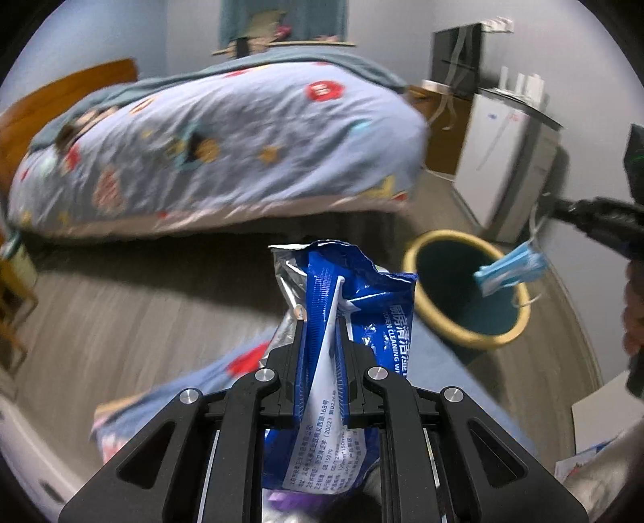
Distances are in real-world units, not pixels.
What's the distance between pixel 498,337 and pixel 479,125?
Best guess: 965mm.
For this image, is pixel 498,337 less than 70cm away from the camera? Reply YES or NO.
YES
